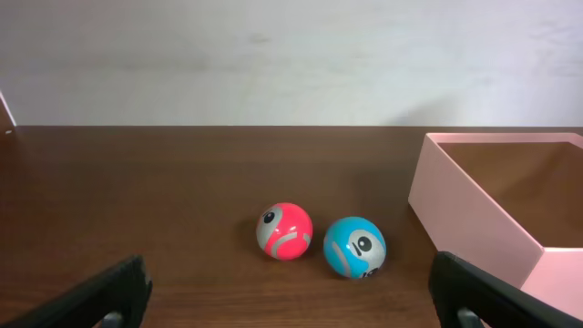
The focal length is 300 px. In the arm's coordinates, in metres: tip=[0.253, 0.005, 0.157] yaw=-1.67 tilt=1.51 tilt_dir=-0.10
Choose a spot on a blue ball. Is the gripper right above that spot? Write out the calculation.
Blue ball: pixel (355, 246)
Where the gripper would land: below the image
Error right in the image ~ 0.059 m
Error up in the image ~ 0.130 m
Image right, in the arm's axes = (cos(yaw), sin(yaw)) = (cos(-1.67), sin(-1.67)) = (-0.099, -0.995)
Image up, in the arm's axes = (-sin(yaw), cos(yaw)) = (0.995, -0.099)
Move = error right * image right + error up * image up = 0.059 * (-0.099, -0.995) + 0.130 * (0.995, -0.099) = (0.124, -0.072) m
Goal = tip + move = (0.253, 0.005) + (0.124, -0.072) = (0.377, -0.067) m
Length of the move = sqrt(0.124**2 + (-0.072)**2) = 0.143 m
Lined up (within 0.02 m)? 0.143 >= 0.02, so no
